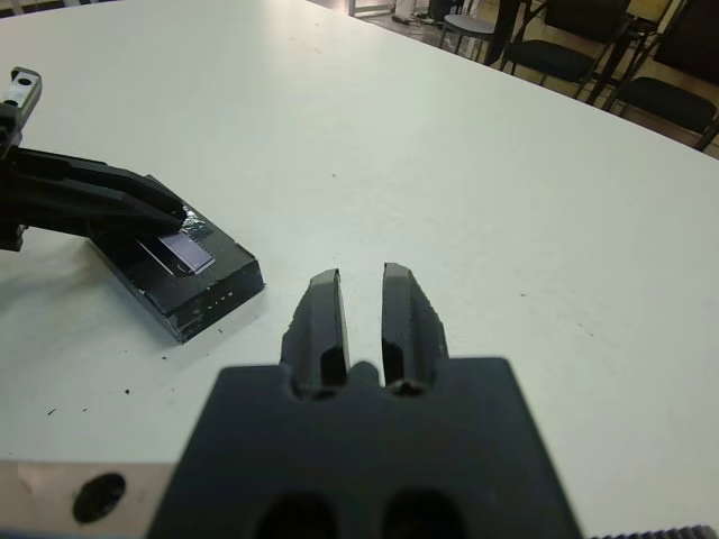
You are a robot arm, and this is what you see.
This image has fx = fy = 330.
- line length the surface at <545, 420> to the surface at <336, 206>: 8.1 in
- which nearer the surface at <57, 299> vs the surface at <336, 206>: The surface at <57, 299>
- range delta the surface at <572, 202> minus the lid at <208, 276>: 5.3 in
- the surface at <611, 449> camera depth: 6.6 in
